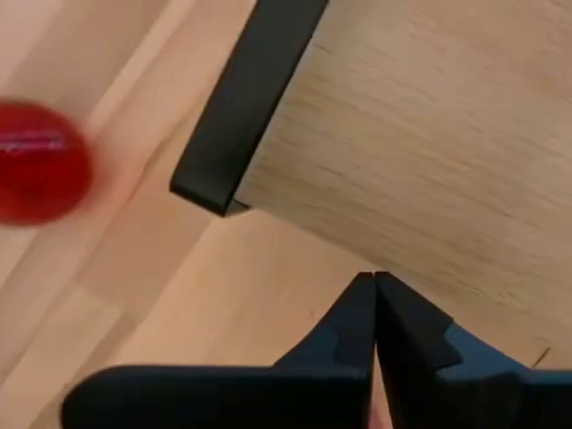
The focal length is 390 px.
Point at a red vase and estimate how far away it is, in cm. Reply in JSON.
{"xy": [14, 162], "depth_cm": 18.5}
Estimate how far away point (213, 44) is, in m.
0.237
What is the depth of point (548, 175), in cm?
11.1
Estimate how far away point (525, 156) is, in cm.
10.9
